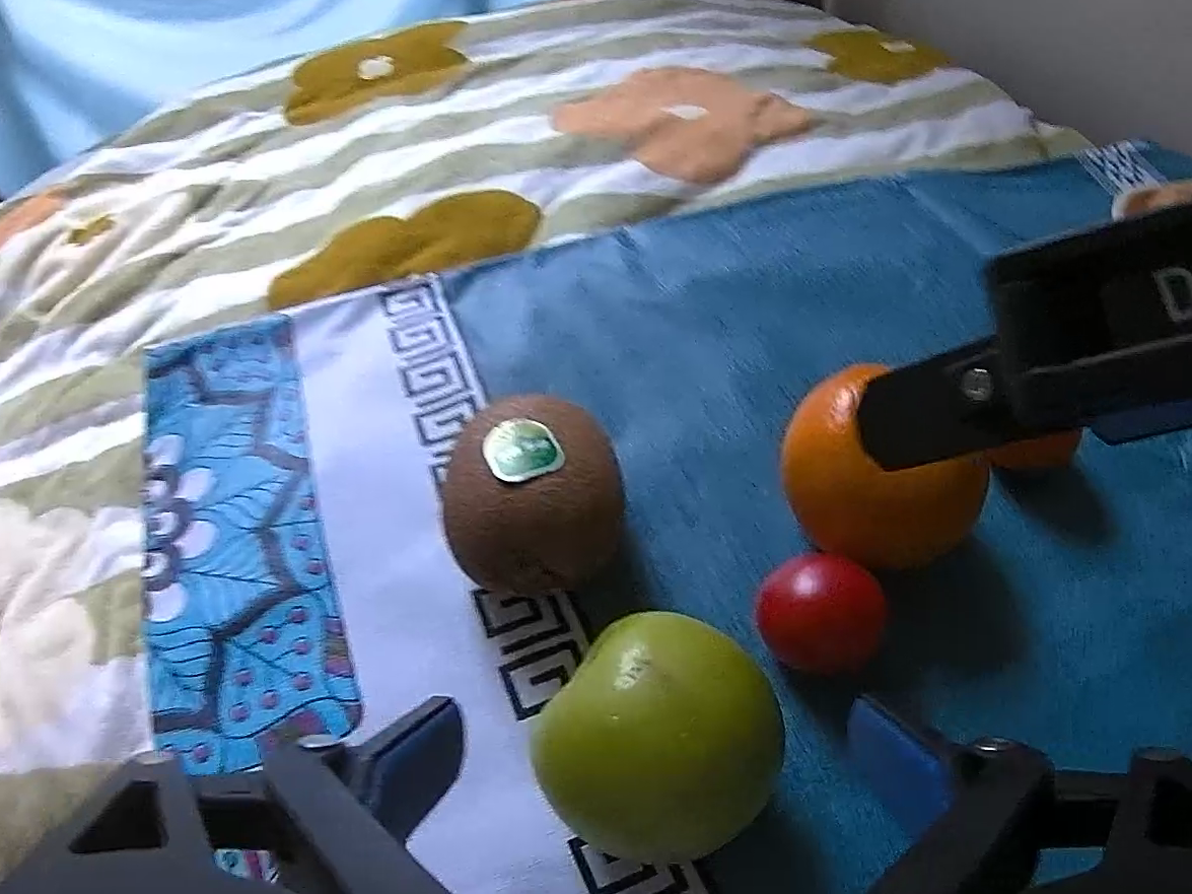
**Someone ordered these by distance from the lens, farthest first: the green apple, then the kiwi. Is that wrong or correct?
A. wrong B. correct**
A

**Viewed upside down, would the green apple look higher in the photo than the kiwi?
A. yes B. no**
A

